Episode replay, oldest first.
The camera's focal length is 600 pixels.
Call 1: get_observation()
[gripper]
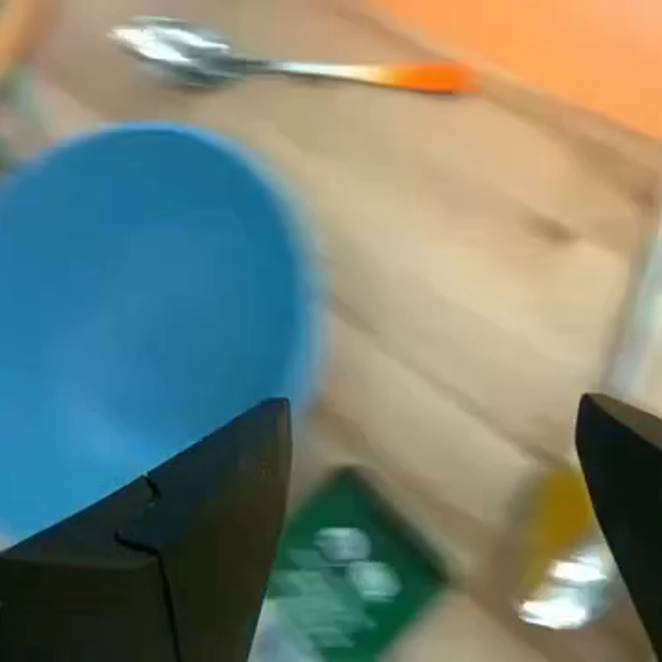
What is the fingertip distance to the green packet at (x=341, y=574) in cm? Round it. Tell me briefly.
12 centimetres away.
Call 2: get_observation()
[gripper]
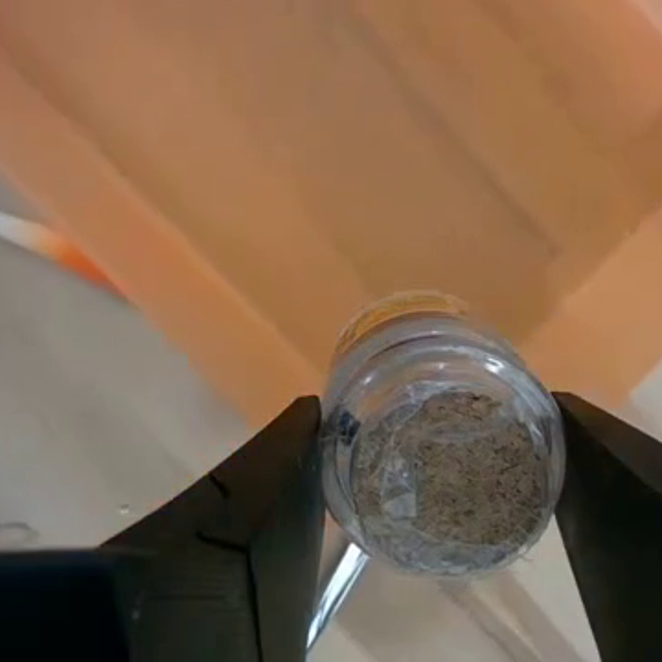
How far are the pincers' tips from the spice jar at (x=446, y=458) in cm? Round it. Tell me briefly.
About 2 centimetres straight-line.
